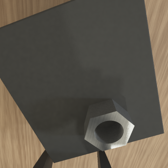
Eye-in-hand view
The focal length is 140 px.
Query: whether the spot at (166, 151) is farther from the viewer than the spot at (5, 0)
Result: Yep
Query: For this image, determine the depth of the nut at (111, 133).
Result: Around 0.090 metres
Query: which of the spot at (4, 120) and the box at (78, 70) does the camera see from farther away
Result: The spot at (4, 120)
